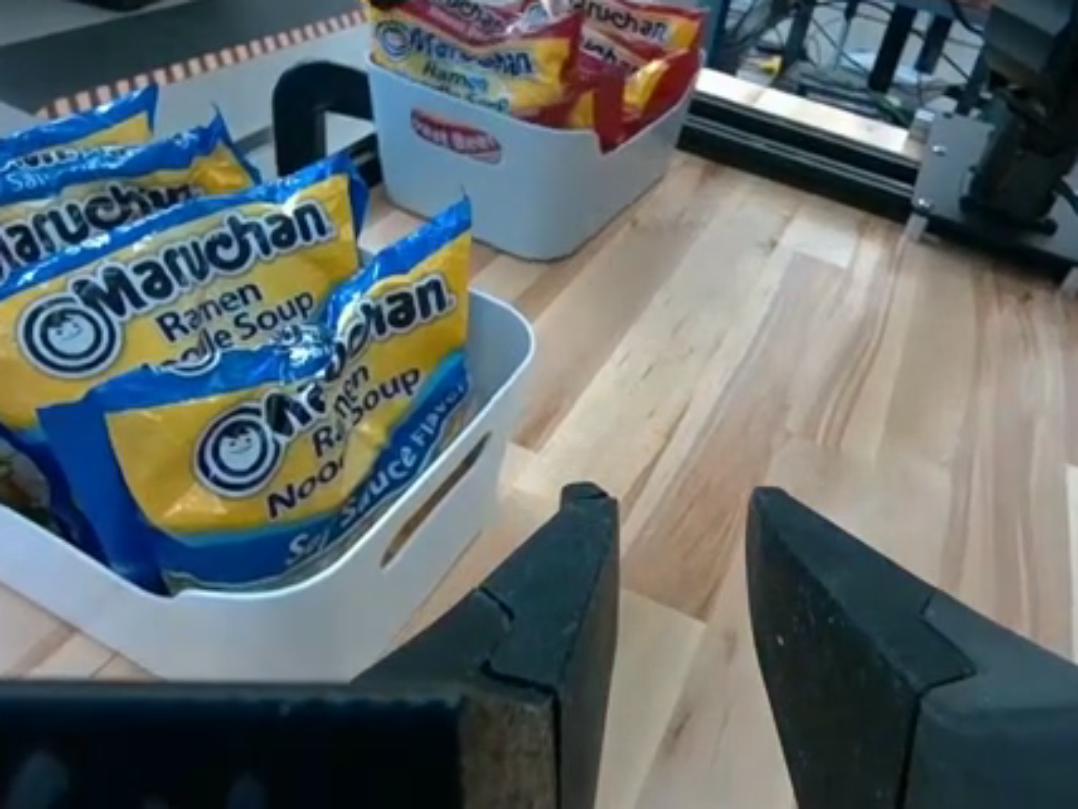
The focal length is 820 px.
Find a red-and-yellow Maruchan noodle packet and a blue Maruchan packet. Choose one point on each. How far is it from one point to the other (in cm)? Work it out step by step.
Red-and-yellow Maruchan noodle packet: at (658, 23), depth ~ 49.0 cm
Blue Maruchan packet: at (235, 462), depth ~ 19.6 cm
Offset in the image plane ~ 26.3 cm
Depth offset = 49.0 - 19.6 = 29.4 cm
Total distance = sqrt(offset in the image plane**2 + depth offset**2) = sqrt(26.3**2 + 29.4**2) = 39.4 cm
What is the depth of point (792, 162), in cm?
58.4
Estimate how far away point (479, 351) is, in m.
0.291
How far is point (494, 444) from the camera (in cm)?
27.6
